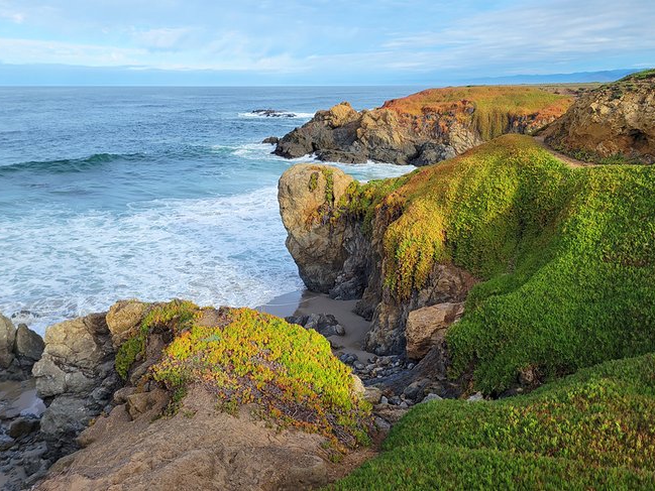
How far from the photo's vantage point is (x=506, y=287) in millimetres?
14760

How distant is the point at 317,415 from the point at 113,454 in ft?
12.7

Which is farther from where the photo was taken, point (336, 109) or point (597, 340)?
point (336, 109)

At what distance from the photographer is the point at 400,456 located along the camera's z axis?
806 centimetres

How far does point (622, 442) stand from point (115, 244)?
3037 cm

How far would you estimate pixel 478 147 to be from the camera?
21.8 metres

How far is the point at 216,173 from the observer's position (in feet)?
183

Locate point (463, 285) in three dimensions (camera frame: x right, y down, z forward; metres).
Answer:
(4.86, 1.44, 17.35)

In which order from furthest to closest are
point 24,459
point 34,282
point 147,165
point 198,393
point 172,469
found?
point 147,165 → point 34,282 → point 24,459 → point 198,393 → point 172,469

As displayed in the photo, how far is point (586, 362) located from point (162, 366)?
9.94 meters

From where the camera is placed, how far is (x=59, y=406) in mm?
14547

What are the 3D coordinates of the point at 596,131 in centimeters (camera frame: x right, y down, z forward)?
(1165, -493, 2090)

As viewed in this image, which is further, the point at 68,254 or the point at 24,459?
the point at 68,254

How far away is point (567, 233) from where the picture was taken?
48.9ft

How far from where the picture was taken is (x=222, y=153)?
69.7m

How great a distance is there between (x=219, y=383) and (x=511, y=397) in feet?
20.2

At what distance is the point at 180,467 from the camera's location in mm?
8095

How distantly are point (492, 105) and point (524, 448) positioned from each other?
67512 millimetres

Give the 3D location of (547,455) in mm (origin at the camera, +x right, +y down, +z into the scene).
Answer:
(3231, 3080, 7119)

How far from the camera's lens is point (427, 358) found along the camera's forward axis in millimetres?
14951

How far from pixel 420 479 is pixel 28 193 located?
158ft

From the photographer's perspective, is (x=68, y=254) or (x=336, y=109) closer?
(x=68, y=254)

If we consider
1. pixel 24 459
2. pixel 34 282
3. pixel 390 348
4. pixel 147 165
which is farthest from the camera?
pixel 147 165
